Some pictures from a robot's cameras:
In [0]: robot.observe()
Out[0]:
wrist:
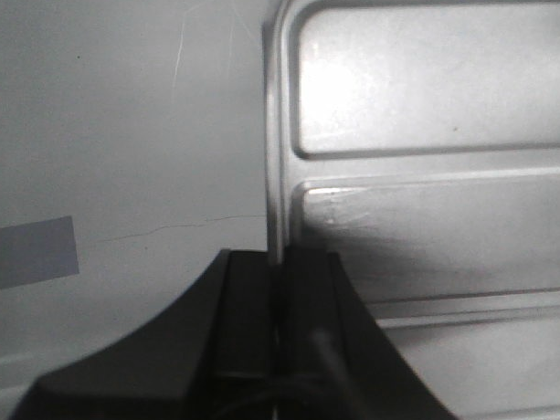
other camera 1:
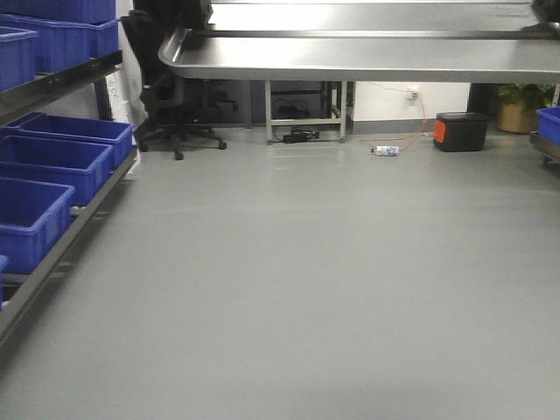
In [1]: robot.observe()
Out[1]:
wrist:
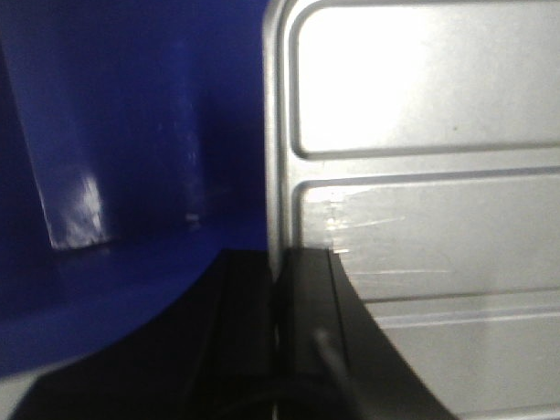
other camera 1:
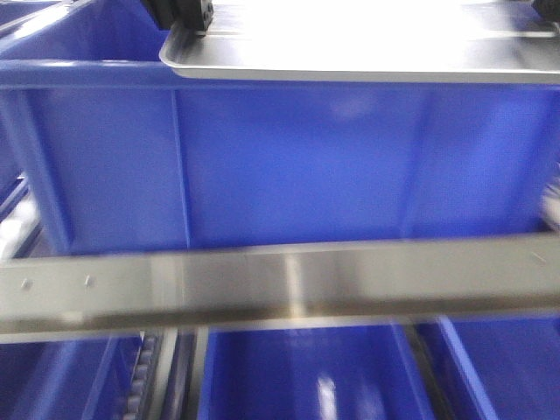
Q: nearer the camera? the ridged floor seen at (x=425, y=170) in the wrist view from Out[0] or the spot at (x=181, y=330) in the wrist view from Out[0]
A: the spot at (x=181, y=330) in the wrist view from Out[0]
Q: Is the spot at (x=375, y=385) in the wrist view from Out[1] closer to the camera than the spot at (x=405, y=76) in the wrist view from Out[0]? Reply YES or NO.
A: YES
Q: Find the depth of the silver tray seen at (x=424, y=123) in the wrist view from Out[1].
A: 11.8 centimeters
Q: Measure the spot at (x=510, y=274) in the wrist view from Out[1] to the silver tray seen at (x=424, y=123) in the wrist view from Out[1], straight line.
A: 5.2 centimeters
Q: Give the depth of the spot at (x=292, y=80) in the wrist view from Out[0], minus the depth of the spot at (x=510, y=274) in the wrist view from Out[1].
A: -2.1 centimeters
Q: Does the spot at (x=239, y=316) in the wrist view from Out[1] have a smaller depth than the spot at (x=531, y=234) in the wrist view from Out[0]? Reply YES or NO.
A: YES
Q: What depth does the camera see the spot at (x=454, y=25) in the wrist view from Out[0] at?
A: 11.6 centimeters
